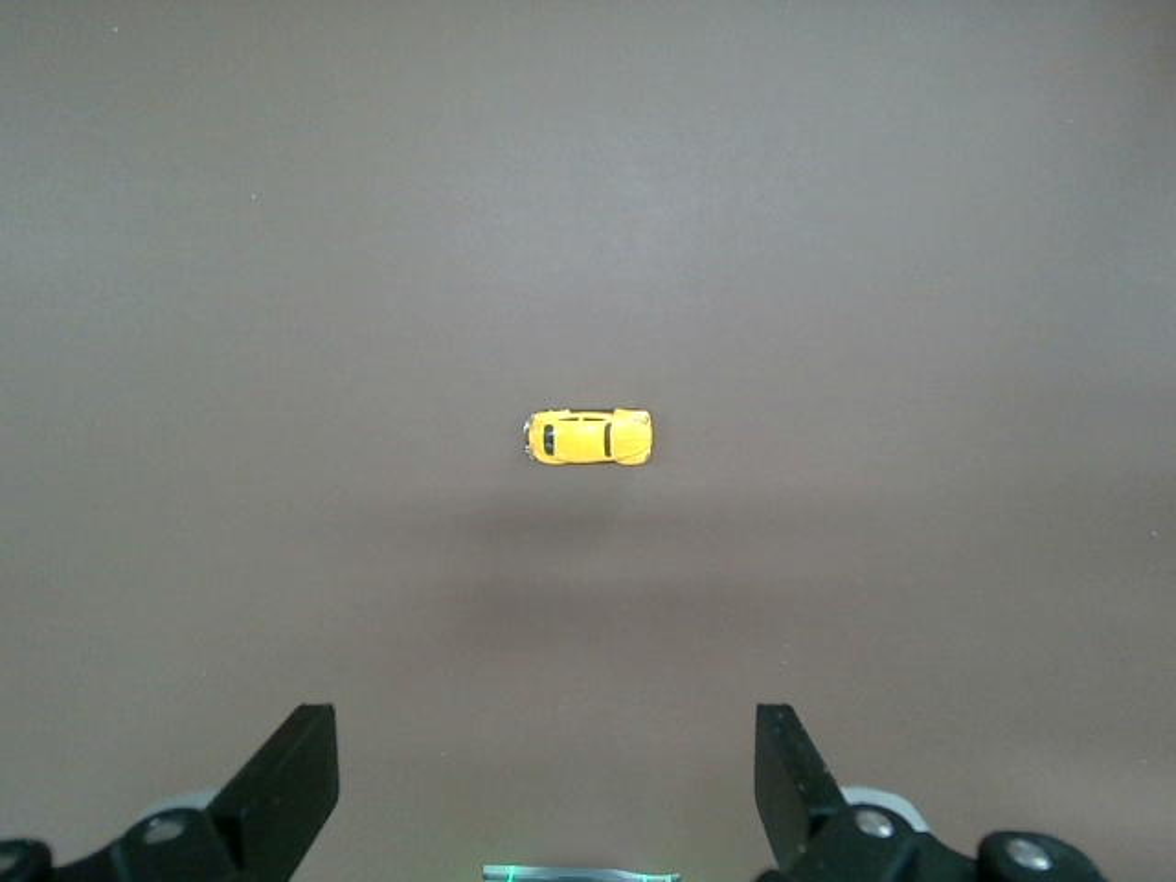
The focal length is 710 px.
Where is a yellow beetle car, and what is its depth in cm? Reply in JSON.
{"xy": [557, 436], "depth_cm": 60.3}
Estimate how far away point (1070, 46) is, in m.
0.574
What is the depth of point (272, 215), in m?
0.612
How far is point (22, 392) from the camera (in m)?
0.642
